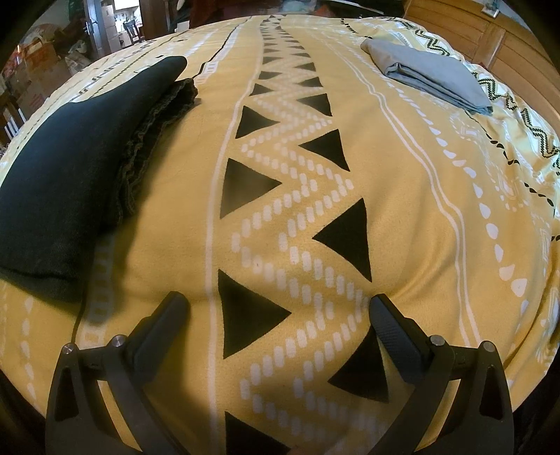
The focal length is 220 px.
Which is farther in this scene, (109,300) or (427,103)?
(427,103)

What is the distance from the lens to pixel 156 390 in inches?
2.63

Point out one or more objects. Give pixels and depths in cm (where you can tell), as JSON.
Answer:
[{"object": "bedspread", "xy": [403, 210], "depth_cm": 11.4}, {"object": "wooden headboard", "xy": [507, 52]}, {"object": "folded light blue cloth", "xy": [431, 72]}]

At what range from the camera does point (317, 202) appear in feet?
0.377

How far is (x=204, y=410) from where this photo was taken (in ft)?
0.212

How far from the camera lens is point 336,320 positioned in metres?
0.086

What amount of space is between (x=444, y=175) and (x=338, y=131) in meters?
0.094

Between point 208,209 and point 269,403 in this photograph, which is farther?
point 208,209

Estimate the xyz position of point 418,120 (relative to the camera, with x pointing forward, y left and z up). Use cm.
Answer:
(17.4, -15.1, 12.4)

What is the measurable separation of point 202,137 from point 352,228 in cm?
12.3

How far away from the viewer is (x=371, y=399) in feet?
0.223

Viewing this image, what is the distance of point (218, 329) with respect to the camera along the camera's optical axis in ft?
0.271

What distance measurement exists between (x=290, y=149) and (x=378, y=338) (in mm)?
123

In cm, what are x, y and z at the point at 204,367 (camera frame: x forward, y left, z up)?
(7.4, 3.1, -5.5)

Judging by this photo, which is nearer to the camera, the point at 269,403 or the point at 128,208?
the point at 269,403

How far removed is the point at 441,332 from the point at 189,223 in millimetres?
144

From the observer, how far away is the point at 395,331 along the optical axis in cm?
7.2

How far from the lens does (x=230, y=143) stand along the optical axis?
13.9 centimetres
